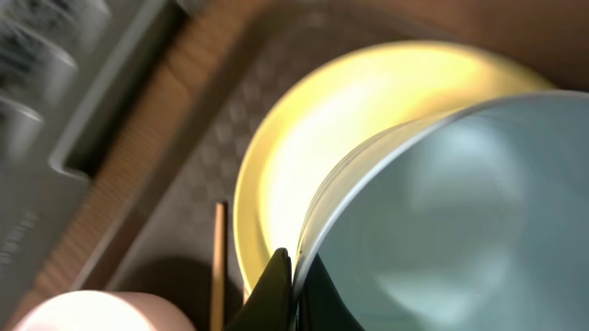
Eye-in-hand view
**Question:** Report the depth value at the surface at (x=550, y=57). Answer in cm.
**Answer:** 16.9

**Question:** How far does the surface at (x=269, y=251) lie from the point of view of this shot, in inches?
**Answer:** 7.0

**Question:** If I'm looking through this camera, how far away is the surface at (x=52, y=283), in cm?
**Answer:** 22.2

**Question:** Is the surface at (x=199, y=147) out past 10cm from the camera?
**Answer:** Yep.

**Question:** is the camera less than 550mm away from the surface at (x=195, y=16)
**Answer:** Yep.

